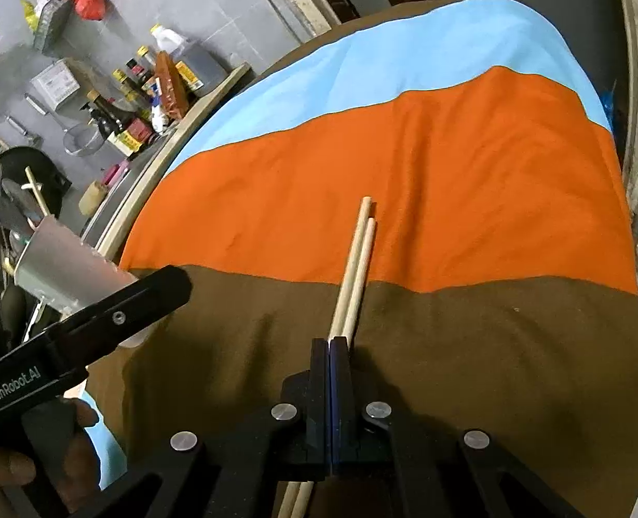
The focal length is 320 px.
> does pixel (377, 285) sit closer to the lens than the holder at (59, 259) does
Yes.
> What's the distance to the striped tablecloth at (423, 166) from the camera position?
16.9 centimeters.
> depth of pixel (130, 87)
74.7 centimeters.
> Distance from camera to pixel (557, 406): does it exceed 20 centimeters?
No.
> Distance between pixel (557, 406) and the striped tablecloth at (423, 166) please
14.0 centimeters.
> Work out how far pixel (166, 75) is from the camera's viewpoint.
64.0 centimeters.
> Give me the direct distance from the holder at (59, 259) to pixel (377, 285).
22.6 centimeters.
